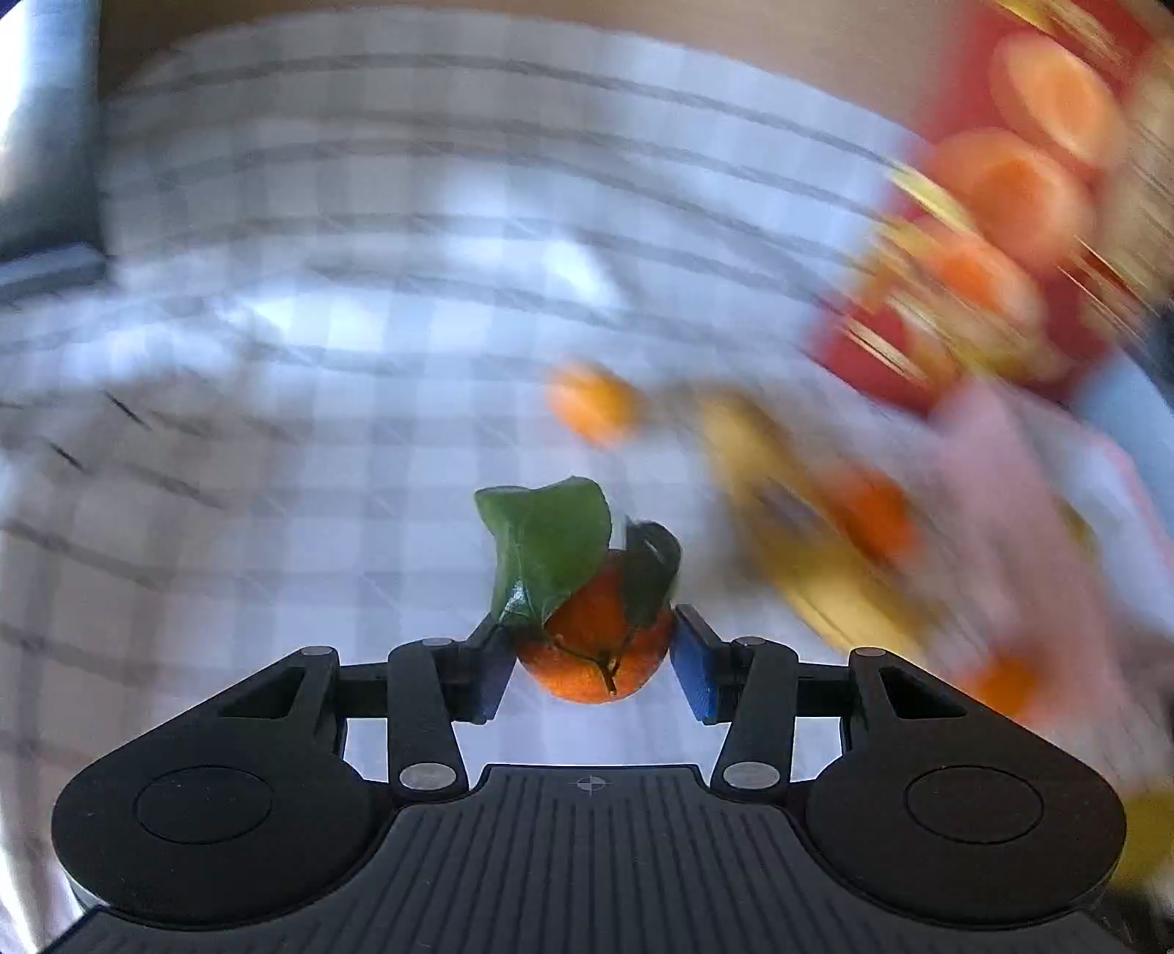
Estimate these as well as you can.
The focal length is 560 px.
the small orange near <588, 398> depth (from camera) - 9 inches
